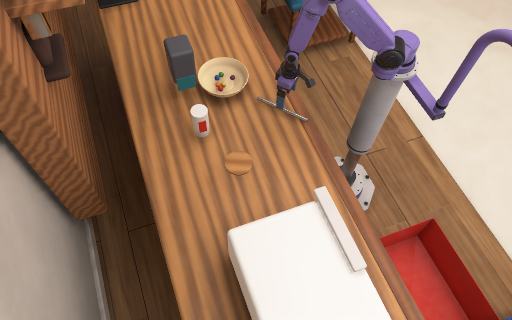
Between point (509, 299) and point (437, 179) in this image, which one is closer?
point (509, 299)

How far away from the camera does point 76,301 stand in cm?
152.9

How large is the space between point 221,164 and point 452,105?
6.018ft

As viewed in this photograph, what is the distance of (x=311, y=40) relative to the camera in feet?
9.232

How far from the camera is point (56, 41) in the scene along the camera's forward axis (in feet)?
4.813

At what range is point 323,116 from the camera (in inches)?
100.25

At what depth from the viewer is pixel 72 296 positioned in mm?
1500

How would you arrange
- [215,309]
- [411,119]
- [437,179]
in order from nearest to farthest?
1. [215,309]
2. [437,179]
3. [411,119]

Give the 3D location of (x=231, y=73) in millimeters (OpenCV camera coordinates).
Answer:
(-100, -355, 1680)

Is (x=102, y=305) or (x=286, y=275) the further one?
(x=102, y=305)

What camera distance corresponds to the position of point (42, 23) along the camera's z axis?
1234 mm

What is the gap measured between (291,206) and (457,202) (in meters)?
1.325

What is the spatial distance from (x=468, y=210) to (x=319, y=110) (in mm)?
1018

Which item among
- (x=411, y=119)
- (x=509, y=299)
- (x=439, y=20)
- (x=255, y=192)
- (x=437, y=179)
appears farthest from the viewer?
(x=439, y=20)

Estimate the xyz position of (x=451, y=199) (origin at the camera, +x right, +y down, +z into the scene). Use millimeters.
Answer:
(1084, 219, 2271)

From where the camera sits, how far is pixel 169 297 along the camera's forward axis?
1.944 m

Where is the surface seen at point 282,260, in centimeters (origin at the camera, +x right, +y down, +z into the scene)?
(7.1, 27.1, 110.5)

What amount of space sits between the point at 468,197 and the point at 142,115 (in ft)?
5.906

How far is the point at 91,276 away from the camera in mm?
1854

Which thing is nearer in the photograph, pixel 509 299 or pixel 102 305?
pixel 102 305

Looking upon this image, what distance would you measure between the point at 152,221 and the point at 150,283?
0.323 m

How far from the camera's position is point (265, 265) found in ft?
3.595

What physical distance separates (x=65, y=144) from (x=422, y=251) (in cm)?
174.2
